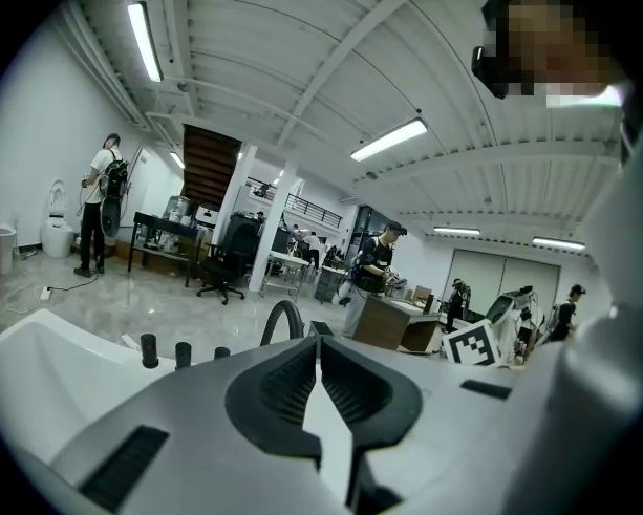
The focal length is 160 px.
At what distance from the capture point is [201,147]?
8.574 feet

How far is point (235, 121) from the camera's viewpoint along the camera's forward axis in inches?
84.07

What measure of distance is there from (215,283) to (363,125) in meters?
3.25

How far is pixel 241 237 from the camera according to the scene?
2.40 metres

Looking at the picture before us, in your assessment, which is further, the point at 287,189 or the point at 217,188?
the point at 217,188

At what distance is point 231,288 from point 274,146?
2.67m

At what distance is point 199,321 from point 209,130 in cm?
362.2

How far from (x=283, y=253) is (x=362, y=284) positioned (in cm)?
220.8

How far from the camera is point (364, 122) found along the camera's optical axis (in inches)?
71.32

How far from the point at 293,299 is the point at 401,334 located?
233.8 centimetres

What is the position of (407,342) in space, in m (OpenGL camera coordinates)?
(1.049, -1.027, -1.662)

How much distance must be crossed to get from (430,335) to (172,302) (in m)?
3.00

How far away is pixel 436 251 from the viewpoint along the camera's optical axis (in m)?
4.42

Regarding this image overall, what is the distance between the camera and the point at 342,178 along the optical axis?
3505 millimetres

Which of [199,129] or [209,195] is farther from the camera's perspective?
[209,195]

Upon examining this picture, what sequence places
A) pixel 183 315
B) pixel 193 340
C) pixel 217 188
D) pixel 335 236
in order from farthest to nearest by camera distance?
1. pixel 335 236
2. pixel 217 188
3. pixel 183 315
4. pixel 193 340

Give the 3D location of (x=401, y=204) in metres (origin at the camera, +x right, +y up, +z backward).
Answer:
(2.117, 1.421, -3.867)

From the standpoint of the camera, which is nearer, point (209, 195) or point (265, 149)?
point (265, 149)

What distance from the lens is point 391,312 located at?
1.25 m

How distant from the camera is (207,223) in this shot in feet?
9.93

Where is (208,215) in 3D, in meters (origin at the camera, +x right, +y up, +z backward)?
(-2.509, 0.944, -3.009)

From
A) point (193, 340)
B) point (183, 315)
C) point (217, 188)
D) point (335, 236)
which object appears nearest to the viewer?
point (193, 340)

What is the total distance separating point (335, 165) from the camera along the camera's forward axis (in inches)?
124.58
